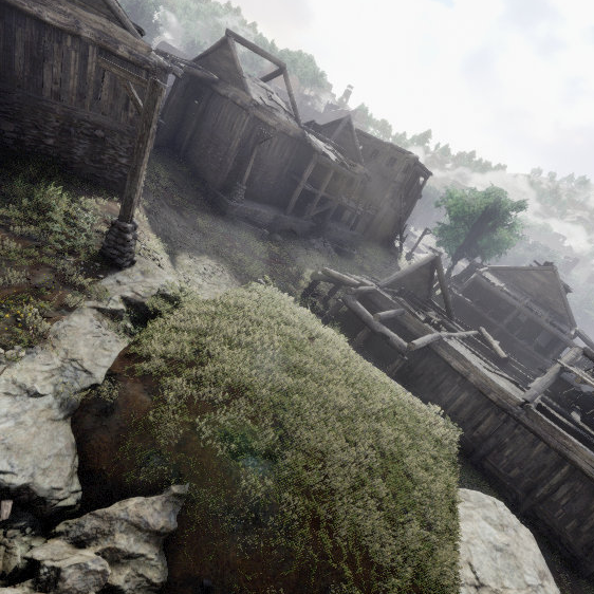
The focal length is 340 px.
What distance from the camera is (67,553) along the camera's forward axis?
170 inches

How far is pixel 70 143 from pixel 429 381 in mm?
18710

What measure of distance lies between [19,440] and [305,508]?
184 inches

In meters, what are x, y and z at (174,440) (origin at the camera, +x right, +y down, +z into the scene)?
(-2.19, 2.58, 5.99)

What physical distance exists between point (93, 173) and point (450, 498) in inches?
647

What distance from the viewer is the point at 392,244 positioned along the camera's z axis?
44120 mm

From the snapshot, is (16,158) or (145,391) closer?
(145,391)

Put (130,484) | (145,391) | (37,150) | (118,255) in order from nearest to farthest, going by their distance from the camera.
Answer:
1. (130,484)
2. (145,391)
3. (118,255)
4. (37,150)

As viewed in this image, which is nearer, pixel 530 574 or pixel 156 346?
pixel 156 346

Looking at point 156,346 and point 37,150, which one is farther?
point 37,150

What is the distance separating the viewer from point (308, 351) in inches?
358

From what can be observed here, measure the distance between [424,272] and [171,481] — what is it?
21.2 metres

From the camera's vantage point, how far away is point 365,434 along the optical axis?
7753 mm

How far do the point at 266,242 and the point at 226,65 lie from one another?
12.5m

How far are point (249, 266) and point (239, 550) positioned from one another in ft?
49.9

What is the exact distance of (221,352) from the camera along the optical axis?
7.74 metres

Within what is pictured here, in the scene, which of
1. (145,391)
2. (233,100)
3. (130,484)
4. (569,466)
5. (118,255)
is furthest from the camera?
(233,100)

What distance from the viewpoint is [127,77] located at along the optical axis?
7996mm

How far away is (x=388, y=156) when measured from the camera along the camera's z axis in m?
35.8

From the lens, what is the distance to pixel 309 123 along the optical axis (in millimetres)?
32341

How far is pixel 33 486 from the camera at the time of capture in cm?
471

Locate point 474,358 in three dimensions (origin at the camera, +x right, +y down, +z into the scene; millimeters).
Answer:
(9024, 3165, 17168)

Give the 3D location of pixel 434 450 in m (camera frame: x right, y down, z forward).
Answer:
(3.57, 3.98, 8.63)
